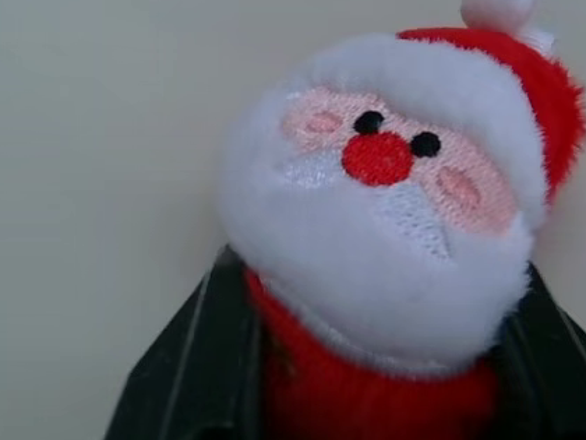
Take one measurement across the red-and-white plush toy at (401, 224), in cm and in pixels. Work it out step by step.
True size ~ 4.3 cm
Opposite edges: (225, 165), (526, 266)
Size in the image = sqrt((526 - 225)**2 + (266 - 165)**2) = 317 px
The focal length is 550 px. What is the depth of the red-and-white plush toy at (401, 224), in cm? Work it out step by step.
Depth = focal length * true size / size in the image = 550 * 4.3 / 317 = 7.5 cm
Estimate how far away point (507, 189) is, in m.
0.075
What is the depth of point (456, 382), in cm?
6.6
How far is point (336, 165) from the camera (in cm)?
7.5
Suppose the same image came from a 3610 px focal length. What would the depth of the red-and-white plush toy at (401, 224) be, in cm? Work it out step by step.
Depth = focal length * true size / size in the image = 3610 * 4.3 / 317 = 49.0 cm
